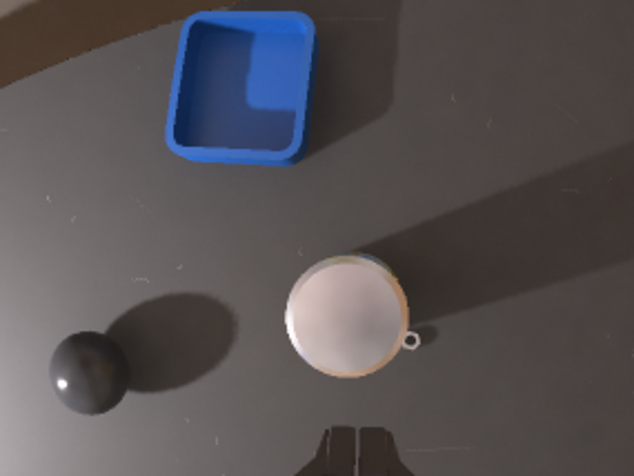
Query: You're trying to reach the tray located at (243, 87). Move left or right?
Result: left
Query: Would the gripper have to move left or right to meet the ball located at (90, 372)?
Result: left
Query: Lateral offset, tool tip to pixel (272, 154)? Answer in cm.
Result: 6.3 cm left
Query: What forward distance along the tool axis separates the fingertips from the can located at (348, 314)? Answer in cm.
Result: 12.1 cm
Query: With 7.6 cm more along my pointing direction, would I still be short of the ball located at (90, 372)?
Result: yes
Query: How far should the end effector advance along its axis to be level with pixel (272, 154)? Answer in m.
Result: 0.227 m
